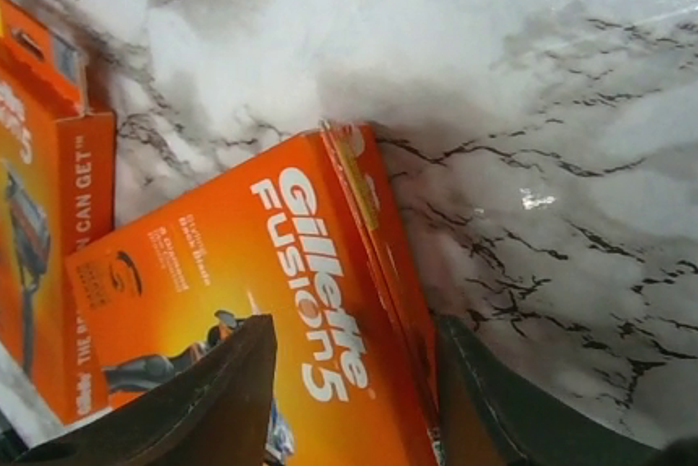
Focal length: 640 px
Input: Relative to the gripper, how far over to the left or right is the orange pack @ <41, 145>? Give it in cm. Digits only. Positive means left.
Output: 13.1
